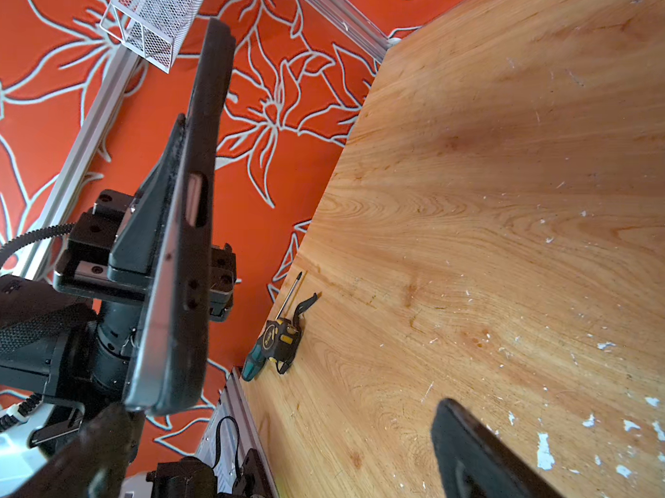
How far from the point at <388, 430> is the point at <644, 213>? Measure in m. ~0.254m
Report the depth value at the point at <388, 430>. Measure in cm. It's 33.2cm away.
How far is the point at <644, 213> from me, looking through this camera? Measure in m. Close to 0.246m.
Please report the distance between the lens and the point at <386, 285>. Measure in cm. I'd estimate 41.4cm.
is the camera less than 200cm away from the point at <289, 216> yes
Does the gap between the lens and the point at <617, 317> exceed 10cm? yes
